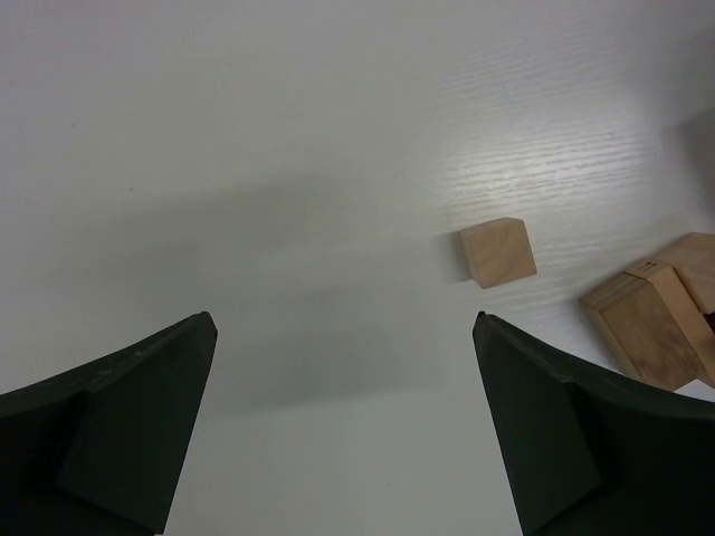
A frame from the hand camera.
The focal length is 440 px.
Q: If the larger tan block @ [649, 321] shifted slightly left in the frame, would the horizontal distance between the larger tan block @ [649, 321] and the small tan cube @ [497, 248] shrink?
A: Yes.
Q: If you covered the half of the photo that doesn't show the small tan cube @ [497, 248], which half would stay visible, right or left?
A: Right.
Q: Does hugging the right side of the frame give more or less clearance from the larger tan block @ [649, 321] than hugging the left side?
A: Less.
